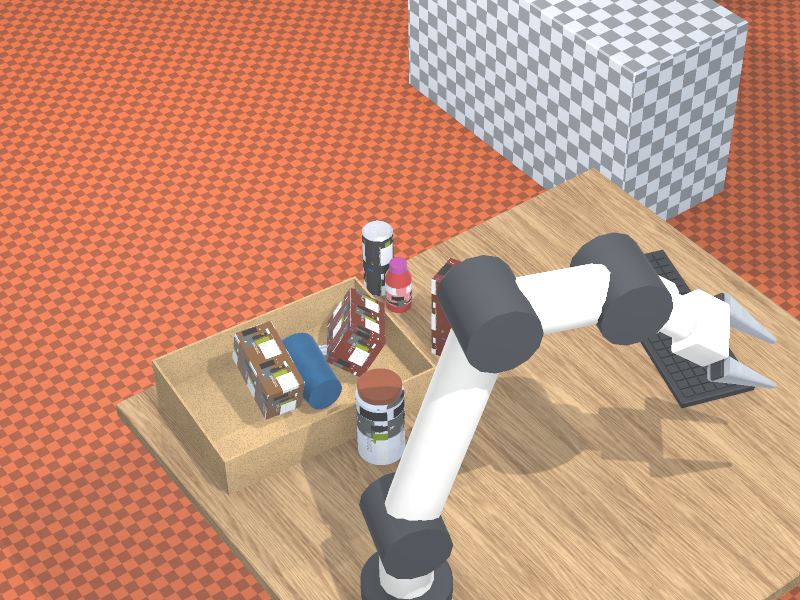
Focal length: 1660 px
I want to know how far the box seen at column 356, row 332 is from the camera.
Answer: 2.65 meters.
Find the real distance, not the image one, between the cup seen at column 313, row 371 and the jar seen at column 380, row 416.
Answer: 0.18 meters.
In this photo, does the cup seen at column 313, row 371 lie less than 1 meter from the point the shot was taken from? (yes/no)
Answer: No.
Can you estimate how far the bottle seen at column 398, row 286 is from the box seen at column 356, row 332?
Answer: 0.20 meters.
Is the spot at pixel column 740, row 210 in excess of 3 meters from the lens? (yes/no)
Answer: Yes.
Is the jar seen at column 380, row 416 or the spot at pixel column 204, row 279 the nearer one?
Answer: The jar seen at column 380, row 416.
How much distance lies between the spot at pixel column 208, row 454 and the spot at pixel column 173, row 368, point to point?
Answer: 0.20 meters.
